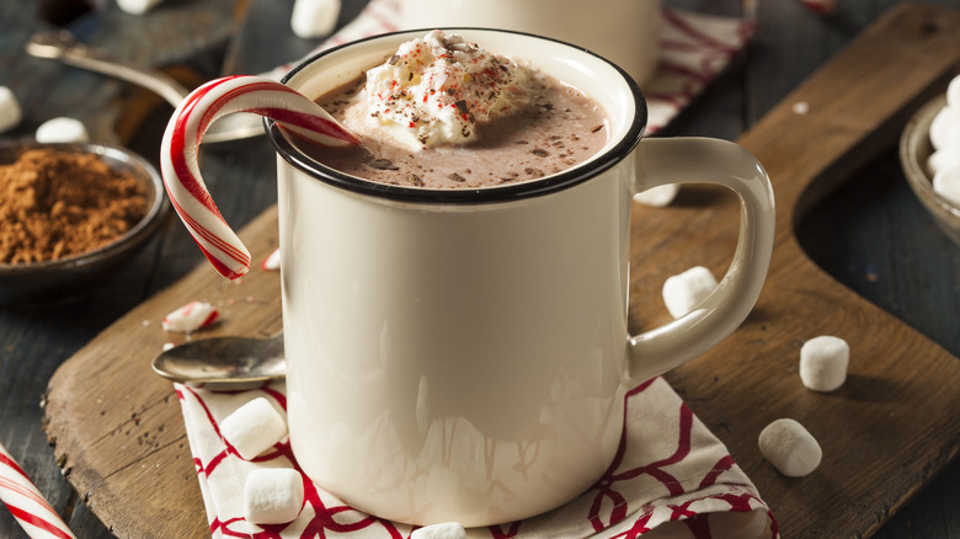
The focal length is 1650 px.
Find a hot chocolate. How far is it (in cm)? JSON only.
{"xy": [473, 142], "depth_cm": 36.7}
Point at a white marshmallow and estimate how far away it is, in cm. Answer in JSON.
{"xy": [254, 427], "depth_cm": 40.6}
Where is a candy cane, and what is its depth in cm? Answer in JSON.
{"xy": [192, 137], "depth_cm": 34.6}
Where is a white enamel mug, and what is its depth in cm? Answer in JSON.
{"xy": [483, 304], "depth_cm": 35.1}
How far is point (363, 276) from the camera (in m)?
0.352
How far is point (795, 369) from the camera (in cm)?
44.2
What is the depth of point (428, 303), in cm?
35.1
